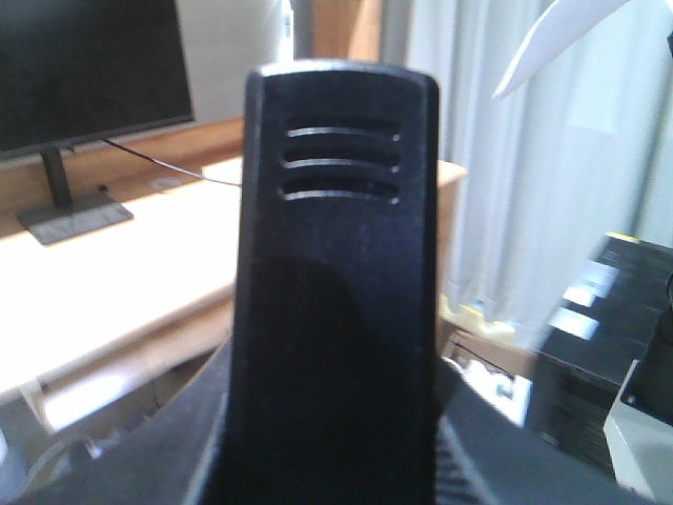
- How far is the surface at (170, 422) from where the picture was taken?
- ~7.3 centimeters
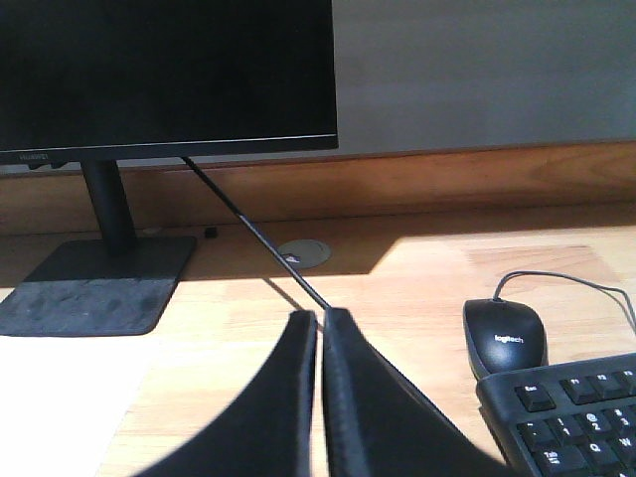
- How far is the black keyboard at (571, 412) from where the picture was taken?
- ~31.4 centimeters
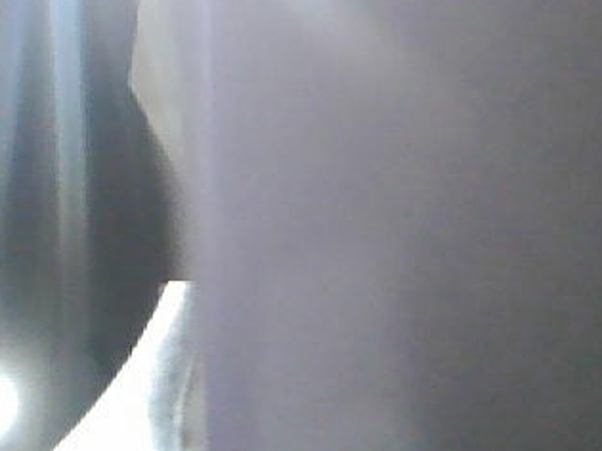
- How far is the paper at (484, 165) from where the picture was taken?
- ~16.3 centimeters
